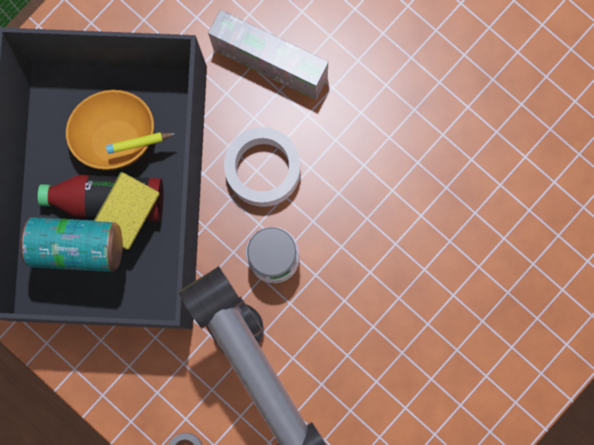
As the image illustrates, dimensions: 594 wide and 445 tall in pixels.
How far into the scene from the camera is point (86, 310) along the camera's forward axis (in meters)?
1.713

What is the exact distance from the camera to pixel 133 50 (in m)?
1.659

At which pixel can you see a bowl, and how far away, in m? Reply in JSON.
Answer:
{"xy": [108, 127], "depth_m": 1.738}

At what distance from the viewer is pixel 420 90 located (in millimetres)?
1745

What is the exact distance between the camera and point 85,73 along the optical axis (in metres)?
1.753

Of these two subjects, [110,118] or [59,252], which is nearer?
[59,252]

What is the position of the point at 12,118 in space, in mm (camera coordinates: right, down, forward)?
(-390, -143, 1659)

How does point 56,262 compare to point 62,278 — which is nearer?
point 56,262

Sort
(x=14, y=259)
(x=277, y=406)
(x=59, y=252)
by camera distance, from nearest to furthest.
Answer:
(x=277, y=406) → (x=59, y=252) → (x=14, y=259)

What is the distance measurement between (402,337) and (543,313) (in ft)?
0.657

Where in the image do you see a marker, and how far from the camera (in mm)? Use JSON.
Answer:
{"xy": [137, 142], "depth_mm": 1670}

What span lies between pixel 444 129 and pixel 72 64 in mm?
545

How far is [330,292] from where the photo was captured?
171.3 cm

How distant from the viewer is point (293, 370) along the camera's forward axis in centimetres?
170.1

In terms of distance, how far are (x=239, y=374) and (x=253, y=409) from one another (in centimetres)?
23.4

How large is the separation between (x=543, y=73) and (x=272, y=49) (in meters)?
0.398

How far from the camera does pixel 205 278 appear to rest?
1.459 m

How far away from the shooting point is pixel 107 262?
5.169 ft

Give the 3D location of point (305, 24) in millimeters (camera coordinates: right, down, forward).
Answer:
(12, -287, 1759)
